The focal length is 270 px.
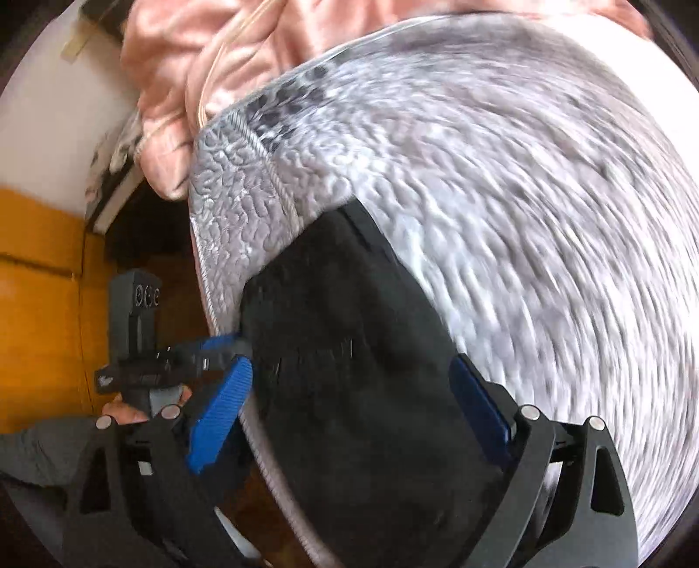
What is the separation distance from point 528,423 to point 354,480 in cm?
18.8

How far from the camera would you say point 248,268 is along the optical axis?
301 mm

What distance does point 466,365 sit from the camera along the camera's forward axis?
10.2 cm

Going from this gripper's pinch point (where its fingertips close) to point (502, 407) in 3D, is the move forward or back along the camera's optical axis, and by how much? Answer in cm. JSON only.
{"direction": "back", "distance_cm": 5.5}

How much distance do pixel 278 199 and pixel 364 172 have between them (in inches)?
4.22

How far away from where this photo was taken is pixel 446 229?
223 millimetres

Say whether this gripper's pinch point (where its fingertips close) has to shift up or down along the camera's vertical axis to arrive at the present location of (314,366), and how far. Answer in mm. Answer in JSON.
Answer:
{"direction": "down", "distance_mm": 29}

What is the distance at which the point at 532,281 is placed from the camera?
195mm

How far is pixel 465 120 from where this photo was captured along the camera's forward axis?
0.226 metres

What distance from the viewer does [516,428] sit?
66 mm

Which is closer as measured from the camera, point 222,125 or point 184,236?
point 222,125

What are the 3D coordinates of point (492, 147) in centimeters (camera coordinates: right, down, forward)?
(14.1, -13.9, 21.5)

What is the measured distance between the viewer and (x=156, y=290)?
0.235 m

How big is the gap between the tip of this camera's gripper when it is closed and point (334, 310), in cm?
8.2

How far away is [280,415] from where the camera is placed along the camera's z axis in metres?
0.231

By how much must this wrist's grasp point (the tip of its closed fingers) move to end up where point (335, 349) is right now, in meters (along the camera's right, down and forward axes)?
(-0.013, 0.013, 0.077)

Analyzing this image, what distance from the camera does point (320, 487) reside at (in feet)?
0.660

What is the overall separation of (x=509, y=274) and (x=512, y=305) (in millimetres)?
27

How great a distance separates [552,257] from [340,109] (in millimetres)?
286

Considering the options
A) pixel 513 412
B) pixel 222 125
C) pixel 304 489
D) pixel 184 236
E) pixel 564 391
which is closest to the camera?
pixel 513 412

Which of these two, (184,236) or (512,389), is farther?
(184,236)

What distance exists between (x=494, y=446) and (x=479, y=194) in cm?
21.2

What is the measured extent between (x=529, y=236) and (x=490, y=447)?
0.195 m

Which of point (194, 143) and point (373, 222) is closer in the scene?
point (373, 222)

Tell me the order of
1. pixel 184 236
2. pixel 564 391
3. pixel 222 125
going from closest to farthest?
pixel 564 391
pixel 222 125
pixel 184 236

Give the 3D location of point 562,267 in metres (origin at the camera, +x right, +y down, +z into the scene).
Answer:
(0.188, -0.017, 0.185)

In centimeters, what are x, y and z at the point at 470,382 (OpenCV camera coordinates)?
(4.8, 3.9, 9.5)
